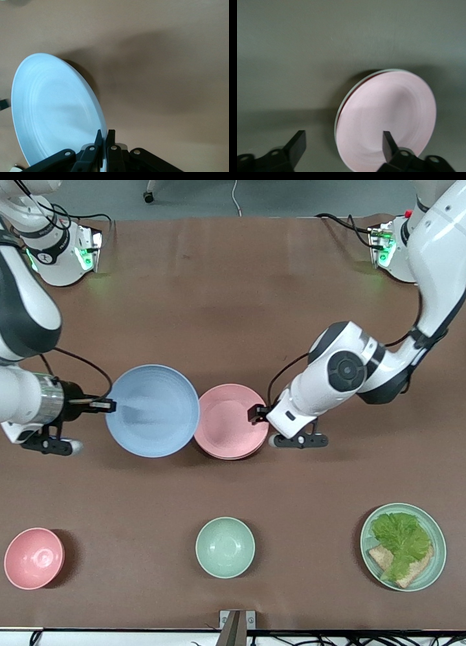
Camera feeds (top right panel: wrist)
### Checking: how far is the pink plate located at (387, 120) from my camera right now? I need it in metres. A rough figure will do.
0.25 metres

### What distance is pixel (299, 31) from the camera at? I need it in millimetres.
198 millimetres

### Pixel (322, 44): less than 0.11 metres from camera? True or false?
false

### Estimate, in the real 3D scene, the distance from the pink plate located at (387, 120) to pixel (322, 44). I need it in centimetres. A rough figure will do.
17 centimetres

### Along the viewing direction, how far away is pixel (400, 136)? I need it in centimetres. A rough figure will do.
27 centimetres

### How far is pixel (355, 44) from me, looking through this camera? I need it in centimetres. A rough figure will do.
23 centimetres

